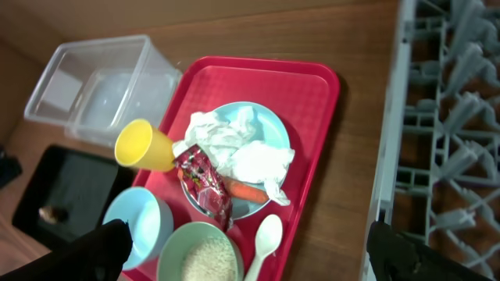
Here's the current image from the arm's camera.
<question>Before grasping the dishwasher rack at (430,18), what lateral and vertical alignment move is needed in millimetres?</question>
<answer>Right: 241 mm; up: 80 mm.</answer>
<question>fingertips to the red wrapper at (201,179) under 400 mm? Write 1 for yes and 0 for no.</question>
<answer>1</answer>
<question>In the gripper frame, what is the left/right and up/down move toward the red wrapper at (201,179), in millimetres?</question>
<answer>Left: 67 mm; down: 133 mm.</answer>
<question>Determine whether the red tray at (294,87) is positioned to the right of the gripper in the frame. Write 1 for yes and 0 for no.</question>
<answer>1</answer>
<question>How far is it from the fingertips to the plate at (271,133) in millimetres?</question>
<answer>Approximately 294 mm.</answer>
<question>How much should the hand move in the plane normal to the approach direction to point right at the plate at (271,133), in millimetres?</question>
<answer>Right: 34 mm; down: 78 mm.</answer>
